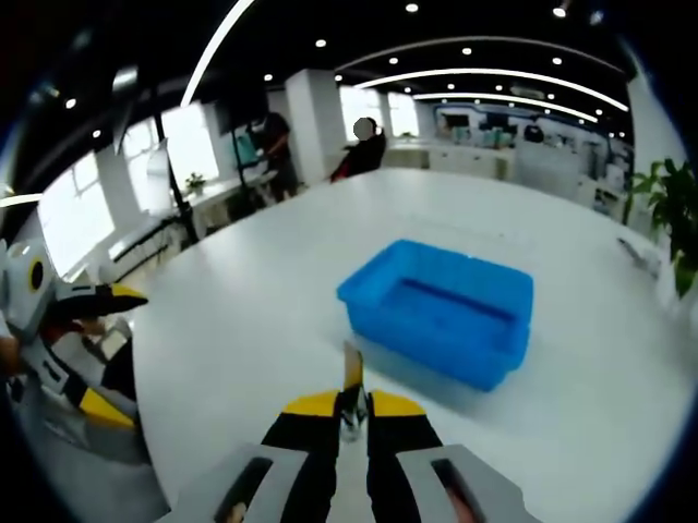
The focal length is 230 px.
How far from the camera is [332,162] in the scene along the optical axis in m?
3.62

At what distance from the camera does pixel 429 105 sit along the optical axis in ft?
14.10

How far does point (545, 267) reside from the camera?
0.27m

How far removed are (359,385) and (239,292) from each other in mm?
301

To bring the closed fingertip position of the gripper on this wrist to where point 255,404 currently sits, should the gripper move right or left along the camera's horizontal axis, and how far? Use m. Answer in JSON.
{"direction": "left", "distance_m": 0.092}

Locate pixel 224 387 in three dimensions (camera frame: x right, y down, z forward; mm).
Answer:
(-131, 113, 191)

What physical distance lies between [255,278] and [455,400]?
32.9 centimetres

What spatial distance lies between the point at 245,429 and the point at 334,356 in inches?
4.39

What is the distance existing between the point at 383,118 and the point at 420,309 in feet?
19.48

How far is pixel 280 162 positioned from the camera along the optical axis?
2216 millimetres

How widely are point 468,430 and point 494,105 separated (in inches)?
223.91

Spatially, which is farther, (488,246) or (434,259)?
(488,246)

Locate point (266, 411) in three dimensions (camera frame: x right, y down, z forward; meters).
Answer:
(-0.075, 0.119, 0.169)

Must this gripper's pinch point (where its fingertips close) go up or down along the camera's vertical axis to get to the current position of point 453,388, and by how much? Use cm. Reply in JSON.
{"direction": "down", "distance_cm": 3.3}

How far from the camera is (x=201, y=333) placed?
0.26m

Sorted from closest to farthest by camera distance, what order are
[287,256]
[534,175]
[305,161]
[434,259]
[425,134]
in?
[434,259] → [287,256] → [534,175] → [305,161] → [425,134]

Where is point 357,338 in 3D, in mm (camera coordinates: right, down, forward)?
(5, 63, 231)

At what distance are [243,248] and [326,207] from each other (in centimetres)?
25.5

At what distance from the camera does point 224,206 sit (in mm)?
2325

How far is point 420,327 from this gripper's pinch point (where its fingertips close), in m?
0.07

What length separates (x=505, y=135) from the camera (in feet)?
11.16

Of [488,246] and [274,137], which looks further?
[274,137]

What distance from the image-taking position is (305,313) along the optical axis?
10.75 inches

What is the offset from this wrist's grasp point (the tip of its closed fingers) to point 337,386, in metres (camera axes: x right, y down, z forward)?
(-0.017, 0.034, 0.062)

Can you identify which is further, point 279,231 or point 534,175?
point 534,175

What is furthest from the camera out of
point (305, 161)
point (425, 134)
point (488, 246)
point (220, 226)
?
point (425, 134)

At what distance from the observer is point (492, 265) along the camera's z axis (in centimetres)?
21.3
